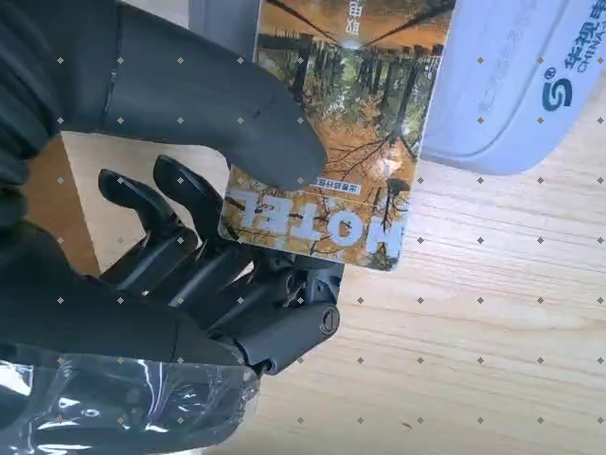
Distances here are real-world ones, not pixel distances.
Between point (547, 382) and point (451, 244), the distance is 0.103 meters.
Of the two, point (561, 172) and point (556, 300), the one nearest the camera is point (561, 172).
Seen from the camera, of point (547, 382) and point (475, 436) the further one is point (475, 436).
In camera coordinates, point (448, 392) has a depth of 0.235 meters.
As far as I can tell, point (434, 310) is 0.204 meters from the camera.
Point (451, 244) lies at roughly 0.182 meters from the camera.
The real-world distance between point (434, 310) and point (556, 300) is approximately 0.055 meters.
